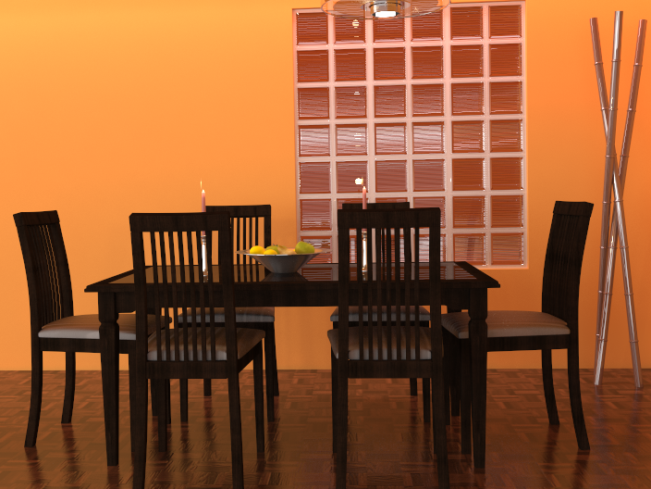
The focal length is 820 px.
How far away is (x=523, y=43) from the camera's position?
12.6 feet

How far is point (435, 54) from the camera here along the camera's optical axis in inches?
152

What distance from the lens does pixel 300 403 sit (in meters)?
3.32

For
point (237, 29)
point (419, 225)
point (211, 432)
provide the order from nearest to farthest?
point (419, 225) → point (211, 432) → point (237, 29)

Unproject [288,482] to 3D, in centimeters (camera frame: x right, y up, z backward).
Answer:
(-11, -70, -242)

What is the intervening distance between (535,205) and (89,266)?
2151 mm

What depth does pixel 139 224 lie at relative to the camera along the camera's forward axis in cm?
225

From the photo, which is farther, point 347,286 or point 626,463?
point 626,463

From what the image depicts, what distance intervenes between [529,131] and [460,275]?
4.82ft

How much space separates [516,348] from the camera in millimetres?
2679

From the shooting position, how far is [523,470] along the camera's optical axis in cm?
252

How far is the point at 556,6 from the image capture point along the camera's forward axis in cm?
380

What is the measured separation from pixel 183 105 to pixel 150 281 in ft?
4.97

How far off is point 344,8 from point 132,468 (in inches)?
65.2

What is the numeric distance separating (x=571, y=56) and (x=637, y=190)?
69 cm

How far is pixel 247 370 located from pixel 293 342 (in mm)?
260

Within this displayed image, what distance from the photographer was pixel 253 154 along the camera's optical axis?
3893 millimetres

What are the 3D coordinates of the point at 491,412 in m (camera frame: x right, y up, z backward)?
(0.63, -0.64, -3.16)

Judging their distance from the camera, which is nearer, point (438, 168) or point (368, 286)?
point (368, 286)

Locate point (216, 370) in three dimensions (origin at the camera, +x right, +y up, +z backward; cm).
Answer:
(-31, -36, -232)

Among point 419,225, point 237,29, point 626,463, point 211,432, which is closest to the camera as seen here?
point 419,225

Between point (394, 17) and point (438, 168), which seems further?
point (438, 168)

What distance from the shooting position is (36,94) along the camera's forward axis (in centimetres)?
391
